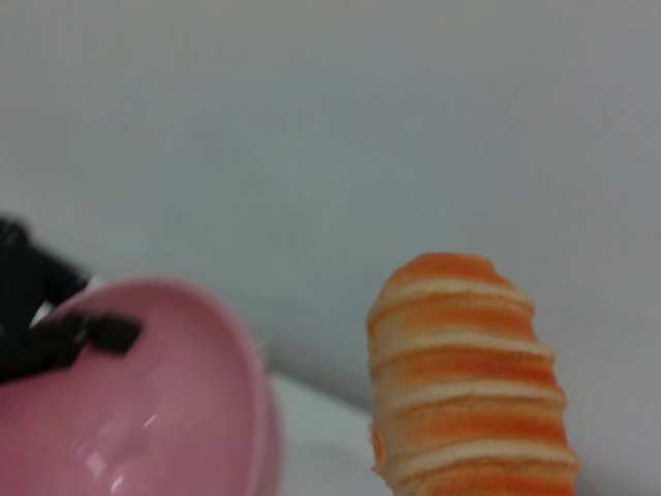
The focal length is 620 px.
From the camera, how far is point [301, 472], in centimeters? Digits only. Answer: 40.2
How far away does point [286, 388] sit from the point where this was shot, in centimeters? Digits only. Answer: 45.8
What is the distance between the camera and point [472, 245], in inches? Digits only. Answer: 13.8
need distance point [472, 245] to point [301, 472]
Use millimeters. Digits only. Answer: 183
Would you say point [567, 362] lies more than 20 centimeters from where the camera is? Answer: Yes
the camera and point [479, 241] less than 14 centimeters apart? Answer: No
